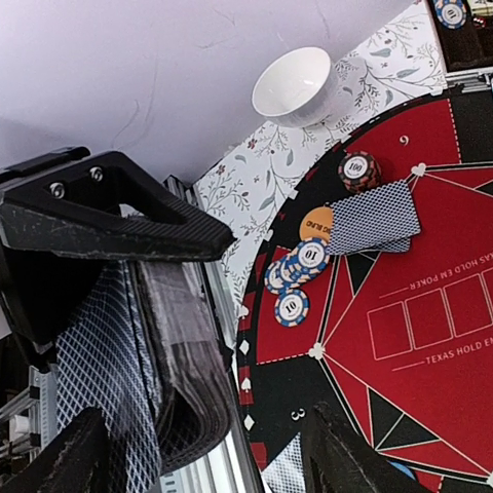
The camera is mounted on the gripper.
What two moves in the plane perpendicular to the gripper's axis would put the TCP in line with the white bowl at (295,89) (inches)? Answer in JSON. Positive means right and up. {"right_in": 5.1, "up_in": 3.7}
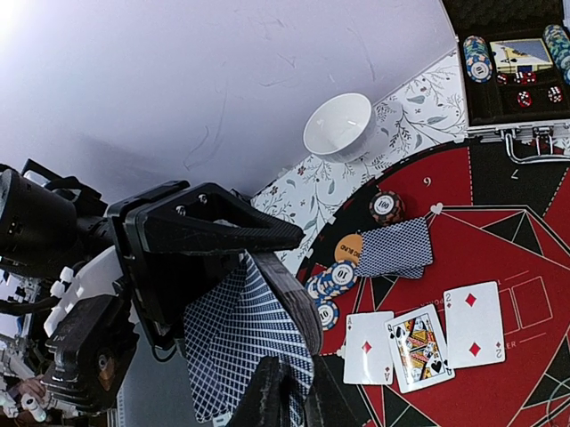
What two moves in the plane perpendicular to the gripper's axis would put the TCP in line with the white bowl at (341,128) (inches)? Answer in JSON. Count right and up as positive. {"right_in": 3.5, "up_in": 0.3}
